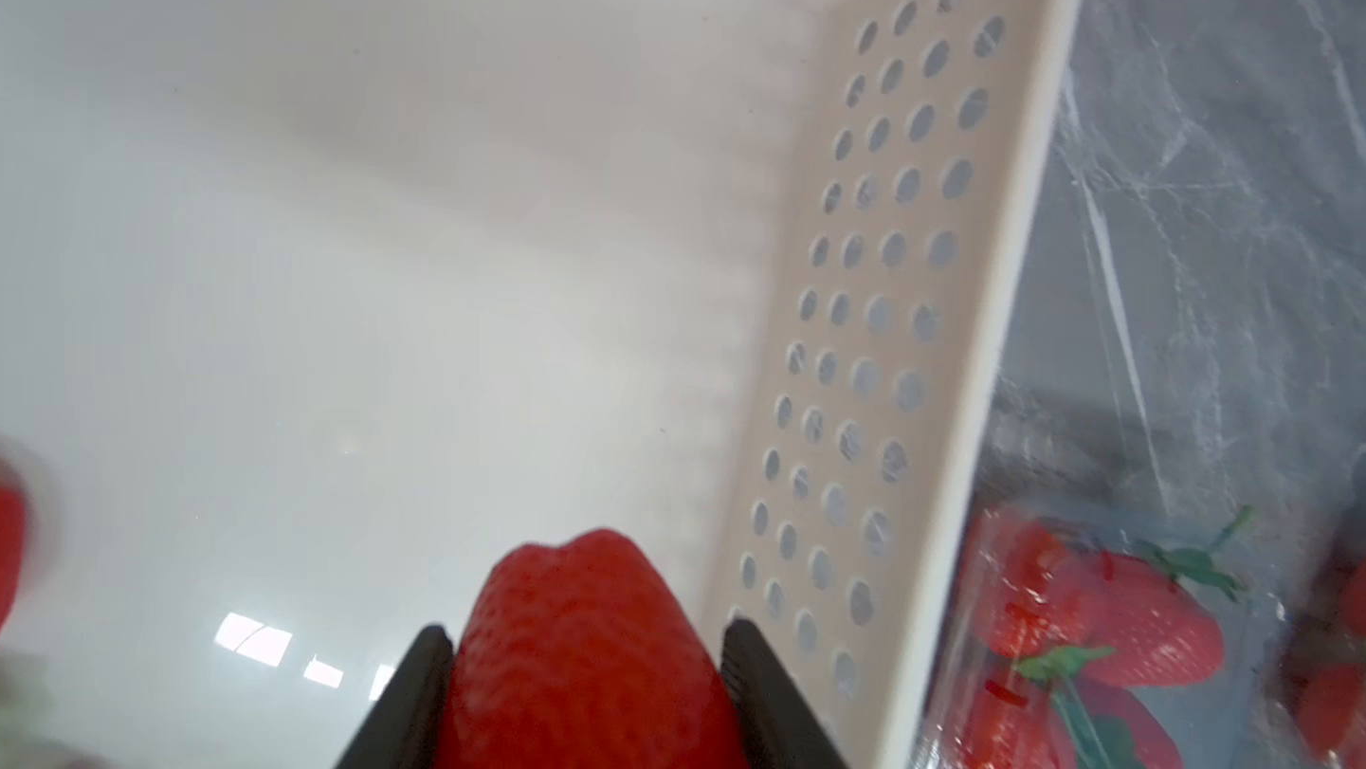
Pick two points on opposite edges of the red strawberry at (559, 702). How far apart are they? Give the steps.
Physical span ~ 3.1 cm
Endpoints: (446, 702), (731, 702)
Span in the image = 731 - 446 = 285 px
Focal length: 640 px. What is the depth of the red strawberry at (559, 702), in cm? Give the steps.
Distance = focal length * physical span / span in the image = 640 * 3.1 / 285 = 7.0 cm
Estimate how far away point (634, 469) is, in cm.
19.5
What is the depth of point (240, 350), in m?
0.174
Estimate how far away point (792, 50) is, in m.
0.196
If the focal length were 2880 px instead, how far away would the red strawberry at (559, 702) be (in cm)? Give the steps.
Distance = focal length * physical span / span in the image = 2880 * 3.1 / 285 = 31.3 cm
